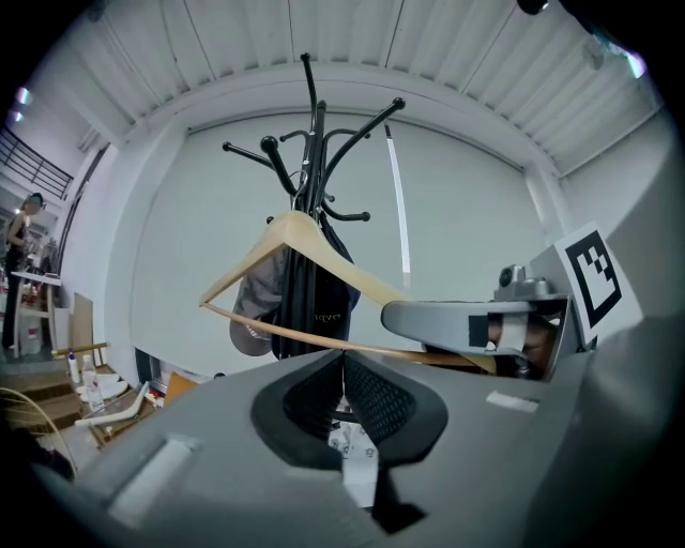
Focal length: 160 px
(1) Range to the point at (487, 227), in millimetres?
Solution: 859 millimetres
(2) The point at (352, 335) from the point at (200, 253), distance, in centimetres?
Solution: 89.1 centimetres
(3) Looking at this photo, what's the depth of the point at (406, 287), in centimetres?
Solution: 74.4 centimetres
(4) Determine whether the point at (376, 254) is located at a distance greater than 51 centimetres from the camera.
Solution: yes
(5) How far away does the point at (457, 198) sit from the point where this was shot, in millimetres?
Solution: 872 millimetres
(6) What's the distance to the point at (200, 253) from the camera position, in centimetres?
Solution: 69.8 centimetres
